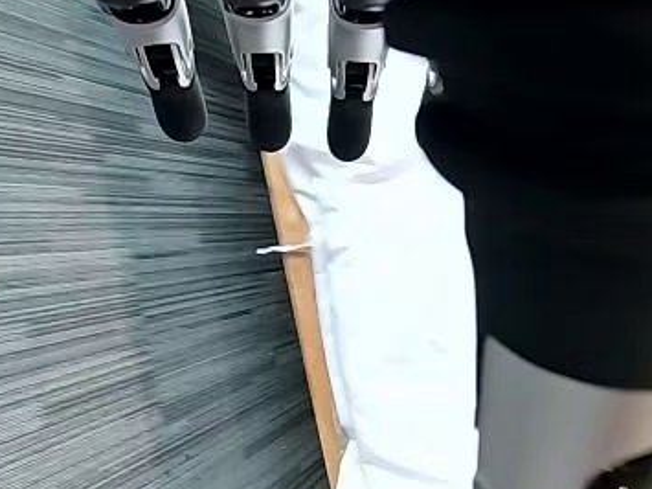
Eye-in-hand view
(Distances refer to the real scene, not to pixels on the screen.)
Straight-line distance, pixel (460,443) to pixel (417,405)? 54 mm
Measure how far pixel (404,10) and pixel (109,388) are from each other. 712 mm
Please give distance of pixel (210,256) from pixel (357,250). 306 mm
At what distance from the camera does pixel (357,250) appear? 650 mm
Can you tell me whether pixel (417,405) or pixel (404,10) is closer to the camera? pixel (404,10)
What is the depth value of pixel (109,388)? 694 mm
Which object lies further away from the lens, pixel (460,443) or pixel (210,256)? pixel (210,256)
